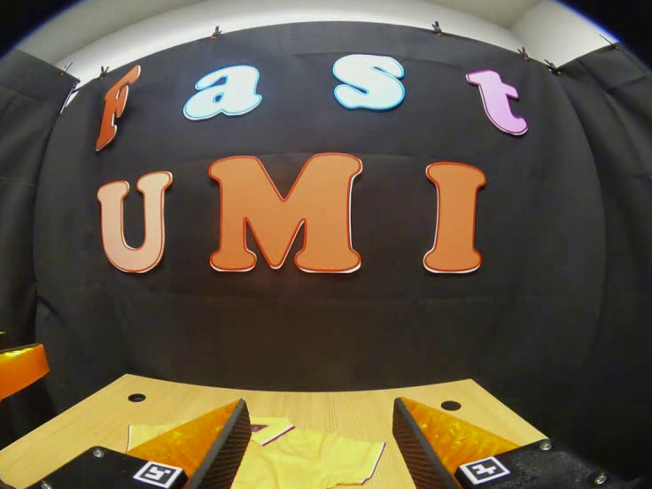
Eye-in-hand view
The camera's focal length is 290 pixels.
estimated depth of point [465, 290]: 64.4 centimeters
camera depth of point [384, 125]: 63.7 centimeters
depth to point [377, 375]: 64.7 centimeters
